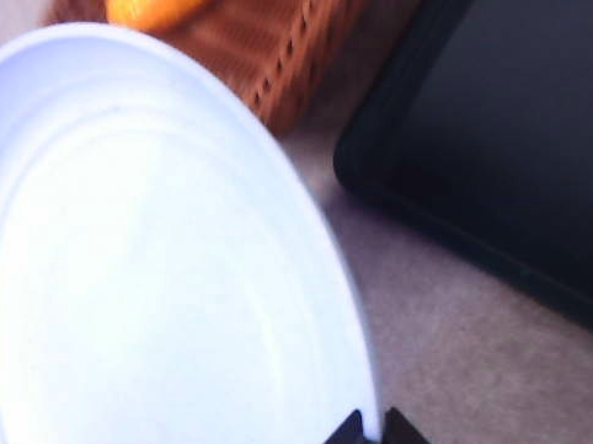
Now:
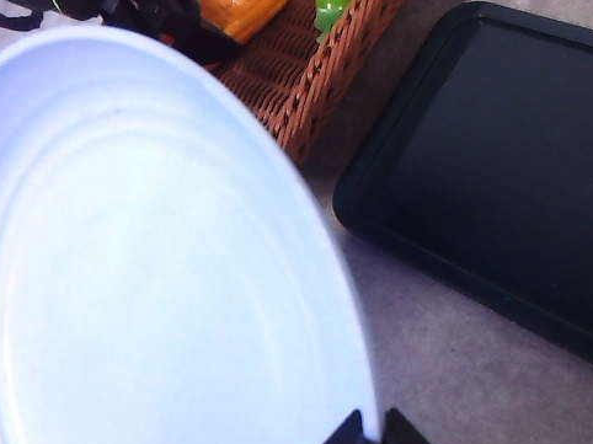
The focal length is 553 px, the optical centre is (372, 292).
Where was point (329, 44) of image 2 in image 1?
out of view
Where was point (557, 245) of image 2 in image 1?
[582, 214]
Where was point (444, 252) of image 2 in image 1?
[455, 221]
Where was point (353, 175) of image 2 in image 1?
[356, 132]
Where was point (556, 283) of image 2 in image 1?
[579, 257]
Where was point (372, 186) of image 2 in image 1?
[376, 145]
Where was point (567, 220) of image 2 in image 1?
out of view
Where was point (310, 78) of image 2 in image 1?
[307, 21]
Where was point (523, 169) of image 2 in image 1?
[545, 127]
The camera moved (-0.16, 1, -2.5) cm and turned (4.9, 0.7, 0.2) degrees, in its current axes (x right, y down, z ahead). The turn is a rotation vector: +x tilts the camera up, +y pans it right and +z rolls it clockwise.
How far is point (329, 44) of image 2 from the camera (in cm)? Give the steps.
Match in image 1: out of view, so can't triangulate
Depth ≈ 31.3 cm
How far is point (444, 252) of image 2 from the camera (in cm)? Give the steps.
Match in image 1: (455, 221)
Lens distortion: small
With the camera's turn undone = (455, 221) rotated by (-4.9, -0.7, -0.2) degrees = (447, 268)
Shift in y = 268 - 252 = 16 px
Pixels from centre = 268 - 292 = -24 px
Depth = (focal length * move down - pixels from centre * move ahead) / shift = (553 * 1 - (-24) * (-2.5)) / 16 = (553 - 60) / 16 = 493 / 16 = 30.8 cm
